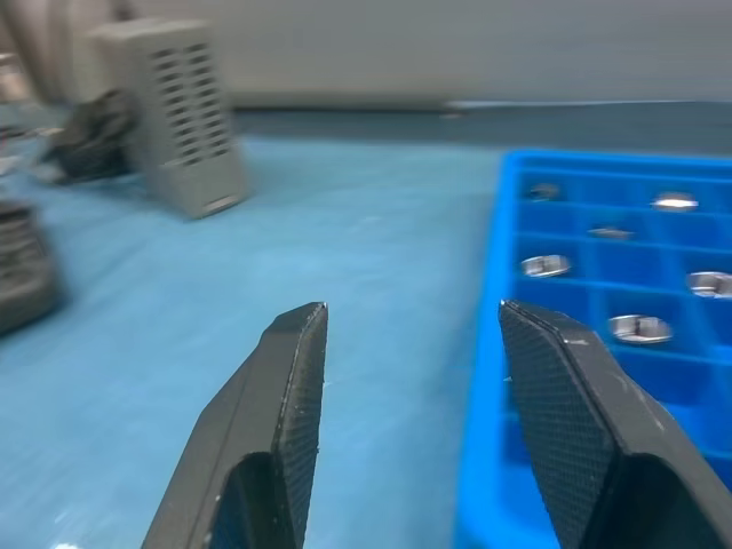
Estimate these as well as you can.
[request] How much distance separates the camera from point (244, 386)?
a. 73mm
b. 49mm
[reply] a. 73mm
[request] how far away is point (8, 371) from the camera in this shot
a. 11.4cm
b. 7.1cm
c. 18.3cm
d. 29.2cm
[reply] d. 29.2cm
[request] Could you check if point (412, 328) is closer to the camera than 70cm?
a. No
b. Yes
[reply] b. Yes
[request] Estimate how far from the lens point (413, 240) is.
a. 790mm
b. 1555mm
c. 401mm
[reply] c. 401mm
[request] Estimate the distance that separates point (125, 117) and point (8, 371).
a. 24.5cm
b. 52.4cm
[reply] a. 24.5cm
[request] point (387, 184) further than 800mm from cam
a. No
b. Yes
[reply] a. No
